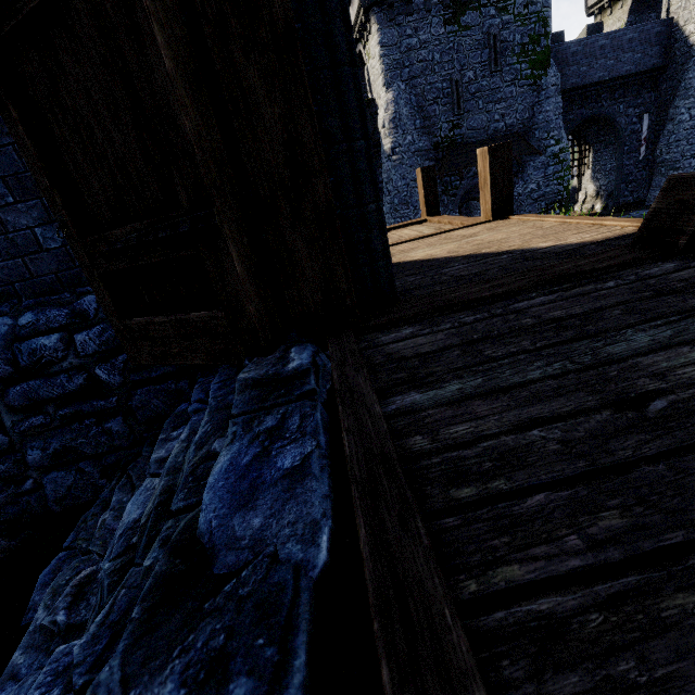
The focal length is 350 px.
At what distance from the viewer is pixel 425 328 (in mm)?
2045

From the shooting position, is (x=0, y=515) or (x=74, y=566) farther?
(x=0, y=515)

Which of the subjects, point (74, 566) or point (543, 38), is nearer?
point (74, 566)

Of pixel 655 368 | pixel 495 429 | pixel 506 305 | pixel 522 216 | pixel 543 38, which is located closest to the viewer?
pixel 495 429

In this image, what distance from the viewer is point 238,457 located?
4.42 feet

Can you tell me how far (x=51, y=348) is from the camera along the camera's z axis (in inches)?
105

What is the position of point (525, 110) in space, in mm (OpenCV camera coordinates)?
(10650, -14232, 20844)

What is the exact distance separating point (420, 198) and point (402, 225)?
756mm

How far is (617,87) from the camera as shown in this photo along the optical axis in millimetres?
23578

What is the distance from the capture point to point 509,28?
63.1 ft

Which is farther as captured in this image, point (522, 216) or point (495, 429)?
point (522, 216)

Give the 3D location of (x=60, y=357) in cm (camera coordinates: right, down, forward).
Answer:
(-223, 8, 270)

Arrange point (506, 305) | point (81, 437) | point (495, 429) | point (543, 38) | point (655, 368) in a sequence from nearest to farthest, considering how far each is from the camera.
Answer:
point (495, 429)
point (655, 368)
point (506, 305)
point (81, 437)
point (543, 38)

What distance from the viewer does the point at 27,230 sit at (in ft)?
9.25

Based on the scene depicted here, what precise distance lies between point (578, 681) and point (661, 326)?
4.89ft

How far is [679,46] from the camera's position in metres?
22.4

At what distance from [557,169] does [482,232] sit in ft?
74.6

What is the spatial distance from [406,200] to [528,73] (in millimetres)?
9813

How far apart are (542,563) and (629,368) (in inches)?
35.8

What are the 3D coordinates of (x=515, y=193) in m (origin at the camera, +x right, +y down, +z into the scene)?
(10.89, -9.97, 22.55)

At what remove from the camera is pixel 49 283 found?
2988 mm

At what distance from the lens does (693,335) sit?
1.39 metres

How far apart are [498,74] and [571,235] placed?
23185 millimetres
